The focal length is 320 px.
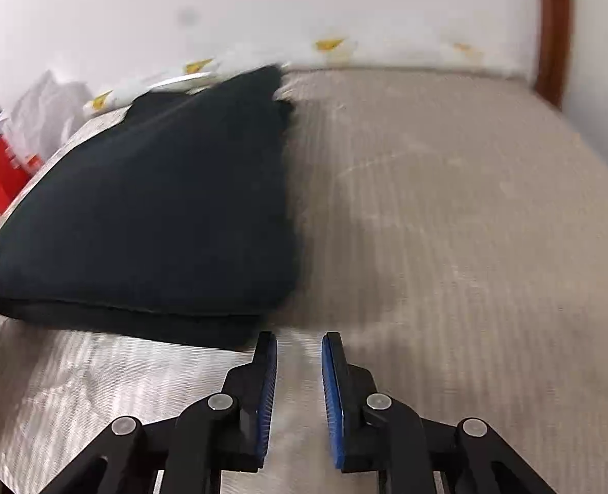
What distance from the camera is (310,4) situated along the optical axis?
1.482ft

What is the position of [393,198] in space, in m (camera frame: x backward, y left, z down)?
(-0.260, -0.075, -0.041)

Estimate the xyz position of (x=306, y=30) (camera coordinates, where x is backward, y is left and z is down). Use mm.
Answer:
(-489, -6, -401)

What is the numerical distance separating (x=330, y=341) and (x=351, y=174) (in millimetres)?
212

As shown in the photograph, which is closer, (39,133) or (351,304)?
(351,304)

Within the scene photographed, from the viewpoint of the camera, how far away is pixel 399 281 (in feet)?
0.666

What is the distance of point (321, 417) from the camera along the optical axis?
0.491 ft

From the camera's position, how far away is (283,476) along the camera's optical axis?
13.0 cm

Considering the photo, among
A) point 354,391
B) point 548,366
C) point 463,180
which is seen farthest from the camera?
point 463,180

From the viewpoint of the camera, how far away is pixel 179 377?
0.161m

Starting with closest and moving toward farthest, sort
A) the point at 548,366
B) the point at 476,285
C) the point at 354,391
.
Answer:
the point at 354,391 → the point at 548,366 → the point at 476,285

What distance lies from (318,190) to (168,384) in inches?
7.97

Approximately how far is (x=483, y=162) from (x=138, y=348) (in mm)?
335

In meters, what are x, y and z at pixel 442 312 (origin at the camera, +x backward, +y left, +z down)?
(-0.181, -0.086, 0.040)

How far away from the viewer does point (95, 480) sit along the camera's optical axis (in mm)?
47

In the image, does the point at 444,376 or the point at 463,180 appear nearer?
the point at 444,376

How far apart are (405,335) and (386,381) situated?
0.102 ft

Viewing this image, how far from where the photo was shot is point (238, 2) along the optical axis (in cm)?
45.2

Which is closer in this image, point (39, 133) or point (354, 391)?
point (354, 391)

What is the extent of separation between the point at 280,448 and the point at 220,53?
25.24 inches

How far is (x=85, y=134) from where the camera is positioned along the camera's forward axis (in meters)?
0.513

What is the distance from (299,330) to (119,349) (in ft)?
0.397

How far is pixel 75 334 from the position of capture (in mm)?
190
